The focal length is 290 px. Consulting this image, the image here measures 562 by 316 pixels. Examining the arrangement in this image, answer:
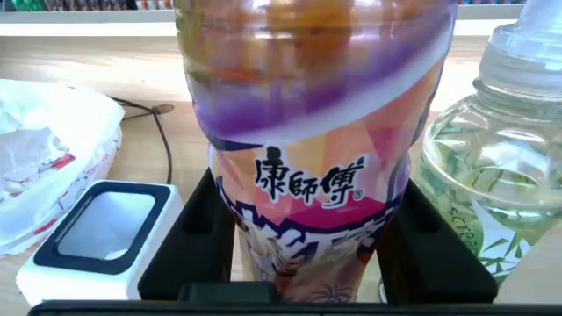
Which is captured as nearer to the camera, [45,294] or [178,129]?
[45,294]

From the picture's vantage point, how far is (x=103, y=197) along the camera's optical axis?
10.33 inches

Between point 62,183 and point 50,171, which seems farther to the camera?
point 50,171

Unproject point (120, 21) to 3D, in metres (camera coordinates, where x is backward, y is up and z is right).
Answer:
(-0.453, 0.220, -0.255)

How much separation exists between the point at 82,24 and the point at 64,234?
38.9cm

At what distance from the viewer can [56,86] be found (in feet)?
1.50

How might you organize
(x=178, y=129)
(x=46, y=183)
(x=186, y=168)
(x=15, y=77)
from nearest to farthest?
(x=46, y=183) < (x=186, y=168) < (x=178, y=129) < (x=15, y=77)

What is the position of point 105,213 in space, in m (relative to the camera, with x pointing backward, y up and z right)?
(-0.249, -0.046, -0.152)

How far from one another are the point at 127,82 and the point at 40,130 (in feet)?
0.62

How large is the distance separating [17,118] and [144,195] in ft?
1.23

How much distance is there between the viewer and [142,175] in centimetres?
40.1

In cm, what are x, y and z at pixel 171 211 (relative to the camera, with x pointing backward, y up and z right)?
(-25.2, -4.5, -9.6)

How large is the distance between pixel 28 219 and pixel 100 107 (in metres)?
0.20

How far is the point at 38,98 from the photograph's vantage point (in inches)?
17.86

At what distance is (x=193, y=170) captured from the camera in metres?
0.41

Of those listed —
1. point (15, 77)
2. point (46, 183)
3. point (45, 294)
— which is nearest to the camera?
point (45, 294)

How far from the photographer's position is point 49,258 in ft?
0.71

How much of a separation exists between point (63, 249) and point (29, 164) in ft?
1.01

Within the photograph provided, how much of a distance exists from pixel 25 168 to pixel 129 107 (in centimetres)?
20.9

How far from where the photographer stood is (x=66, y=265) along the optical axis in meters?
0.21

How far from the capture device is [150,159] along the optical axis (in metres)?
0.43

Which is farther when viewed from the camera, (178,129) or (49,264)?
(178,129)

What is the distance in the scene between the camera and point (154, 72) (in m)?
0.58
